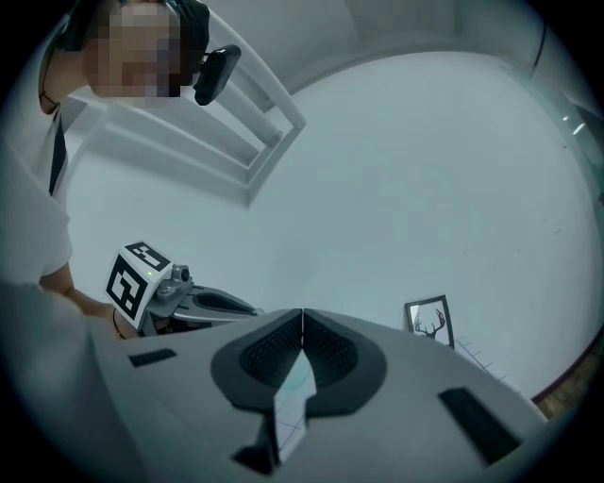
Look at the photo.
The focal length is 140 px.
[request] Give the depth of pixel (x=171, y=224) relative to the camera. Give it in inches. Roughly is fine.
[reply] 19in
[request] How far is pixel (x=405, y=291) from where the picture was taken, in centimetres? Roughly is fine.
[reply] 41cm
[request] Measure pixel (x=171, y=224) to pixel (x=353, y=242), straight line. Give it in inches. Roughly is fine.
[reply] 30in
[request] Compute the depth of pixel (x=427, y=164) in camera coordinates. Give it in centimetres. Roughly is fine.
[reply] 41cm
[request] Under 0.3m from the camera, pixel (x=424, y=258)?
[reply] No
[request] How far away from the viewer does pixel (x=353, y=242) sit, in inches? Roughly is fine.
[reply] 21in
